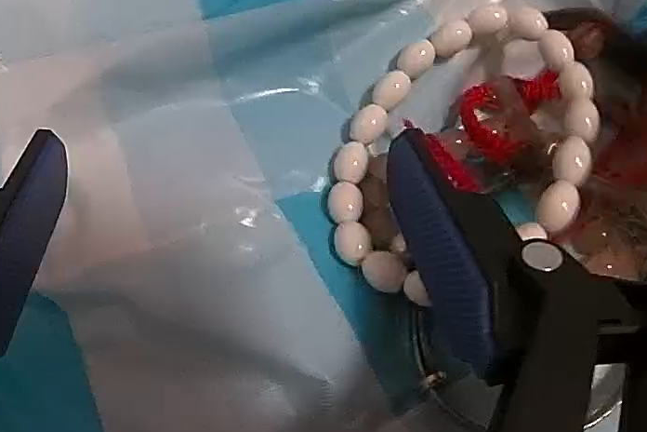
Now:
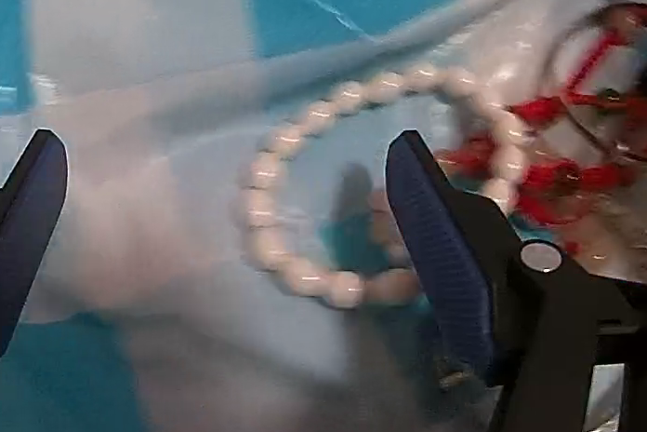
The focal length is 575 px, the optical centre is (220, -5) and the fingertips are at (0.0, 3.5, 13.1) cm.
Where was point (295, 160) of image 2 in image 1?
[250, 129]
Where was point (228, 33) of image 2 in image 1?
out of view
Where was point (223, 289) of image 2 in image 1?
[176, 265]
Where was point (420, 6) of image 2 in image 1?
out of view
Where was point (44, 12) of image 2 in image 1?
out of view
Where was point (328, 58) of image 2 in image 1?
[279, 17]
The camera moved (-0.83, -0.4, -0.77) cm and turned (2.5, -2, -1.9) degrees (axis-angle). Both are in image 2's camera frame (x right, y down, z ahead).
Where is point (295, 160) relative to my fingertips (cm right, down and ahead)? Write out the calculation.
In image 1: (250, 129)
Lens distortion: too large to triangulate
Estimated depth ≈ 13.3 cm
Right of the camera ≈ 1.8 cm
Down from the camera ≈ 4.0 cm
From the fingertips = (right, down, depth) − fingertips = (1.8, 4.0, 13.3) − (0.0, 3.5, 13.1) = (1.8, 0.5, 0.2) cm
If I closed now, would that point be between the fingertips? yes
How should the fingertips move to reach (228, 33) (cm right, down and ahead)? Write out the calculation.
In image 1: out of view, so can't triangulate
Estimated depth ≈ 13.7 cm
Right of the camera = (x − centre x) × depth ÷ focal length = (228 − 220) × 13.7 ÷ 575 = 0.2 cm
Down from the camera = (y − centre y) × depth ÷ focal length = (33 − (-5)) × 13.7 ÷ 575 = 0.9 cm
From the fingertips = (right, down, depth) − fingertips = (0.2, 0.9, 13.7) − (0.0, 3.5, 13.1) = (0.2, -2.6, 0.6) cm
If I closed now, would that point be between the fingertips? no
